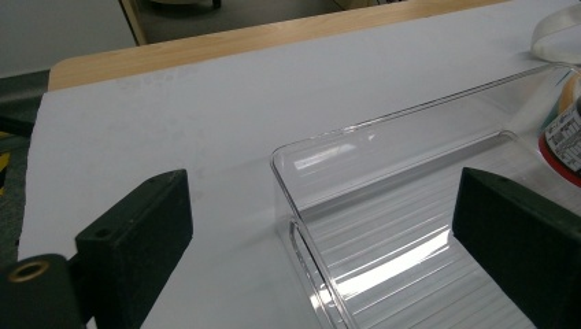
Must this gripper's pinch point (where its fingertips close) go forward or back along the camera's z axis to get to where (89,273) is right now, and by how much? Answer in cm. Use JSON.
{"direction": "back", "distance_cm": 5.1}

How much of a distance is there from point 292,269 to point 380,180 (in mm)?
106

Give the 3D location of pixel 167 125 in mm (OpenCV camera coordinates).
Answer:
(-118, -37, 284)

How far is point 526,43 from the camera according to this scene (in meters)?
0.40

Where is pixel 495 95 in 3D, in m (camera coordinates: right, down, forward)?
(0.173, -0.059, 0.250)

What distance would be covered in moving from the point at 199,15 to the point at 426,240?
1.79m

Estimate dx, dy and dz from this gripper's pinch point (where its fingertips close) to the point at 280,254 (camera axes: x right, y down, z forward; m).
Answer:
(-0.017, 0.056, 0.096)

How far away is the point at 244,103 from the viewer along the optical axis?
0.31 meters

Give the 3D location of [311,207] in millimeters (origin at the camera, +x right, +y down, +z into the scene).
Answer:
(16, 34, 232)

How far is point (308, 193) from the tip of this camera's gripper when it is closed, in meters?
0.13

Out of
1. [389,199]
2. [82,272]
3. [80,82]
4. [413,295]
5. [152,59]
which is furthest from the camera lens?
[152,59]

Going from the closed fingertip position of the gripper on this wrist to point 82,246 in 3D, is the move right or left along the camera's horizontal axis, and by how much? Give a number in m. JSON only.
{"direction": "left", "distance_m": 0.053}

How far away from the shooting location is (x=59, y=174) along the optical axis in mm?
245

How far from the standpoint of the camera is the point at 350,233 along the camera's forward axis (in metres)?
0.22

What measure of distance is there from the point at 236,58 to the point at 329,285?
302 mm

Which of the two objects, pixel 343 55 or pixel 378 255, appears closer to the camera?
pixel 378 255

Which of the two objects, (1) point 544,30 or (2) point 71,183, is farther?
(1) point 544,30

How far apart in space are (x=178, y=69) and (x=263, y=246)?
0.24 meters

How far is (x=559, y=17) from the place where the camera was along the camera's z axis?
1.123 ft

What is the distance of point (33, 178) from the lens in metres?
0.24

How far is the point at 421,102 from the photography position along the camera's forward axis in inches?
12.51

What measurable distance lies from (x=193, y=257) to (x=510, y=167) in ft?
0.91

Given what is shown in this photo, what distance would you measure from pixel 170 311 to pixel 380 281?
13.6 cm

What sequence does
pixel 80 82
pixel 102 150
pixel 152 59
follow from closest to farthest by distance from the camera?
1. pixel 102 150
2. pixel 80 82
3. pixel 152 59

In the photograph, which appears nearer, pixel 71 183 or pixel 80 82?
pixel 71 183

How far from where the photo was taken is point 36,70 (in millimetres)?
1161

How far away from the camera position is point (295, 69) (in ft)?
1.14
